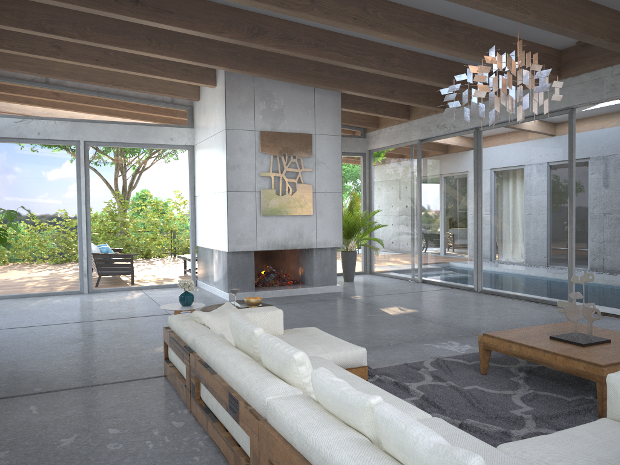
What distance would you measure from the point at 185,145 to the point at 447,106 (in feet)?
15.9

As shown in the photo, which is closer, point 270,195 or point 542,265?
point 542,265

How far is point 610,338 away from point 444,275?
568 cm

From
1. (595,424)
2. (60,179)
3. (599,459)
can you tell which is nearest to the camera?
(599,459)

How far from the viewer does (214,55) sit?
25.0 feet

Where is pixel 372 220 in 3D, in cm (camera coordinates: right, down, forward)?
(128, -25, 1099)

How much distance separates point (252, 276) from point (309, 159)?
2.15 m

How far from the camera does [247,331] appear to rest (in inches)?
126

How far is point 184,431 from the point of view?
3.33m

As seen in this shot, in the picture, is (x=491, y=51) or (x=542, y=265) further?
(x=542, y=265)

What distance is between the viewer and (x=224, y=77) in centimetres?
832

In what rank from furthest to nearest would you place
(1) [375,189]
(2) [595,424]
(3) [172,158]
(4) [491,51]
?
(1) [375,189] → (3) [172,158] → (4) [491,51] → (2) [595,424]

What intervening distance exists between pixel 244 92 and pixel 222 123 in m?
0.59

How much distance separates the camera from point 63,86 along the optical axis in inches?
364

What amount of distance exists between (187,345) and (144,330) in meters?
2.72

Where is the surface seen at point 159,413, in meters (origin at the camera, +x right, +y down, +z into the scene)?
(-1.02, 1.23, 3.63)

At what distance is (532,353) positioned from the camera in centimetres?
389

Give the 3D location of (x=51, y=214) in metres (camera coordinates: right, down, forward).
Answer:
(-4.46, -0.31, 9.25)

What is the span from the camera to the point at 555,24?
556 cm

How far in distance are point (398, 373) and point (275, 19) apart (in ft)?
15.2

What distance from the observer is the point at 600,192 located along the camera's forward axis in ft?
37.6

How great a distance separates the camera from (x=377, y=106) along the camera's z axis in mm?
10047

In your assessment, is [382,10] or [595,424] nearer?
[595,424]
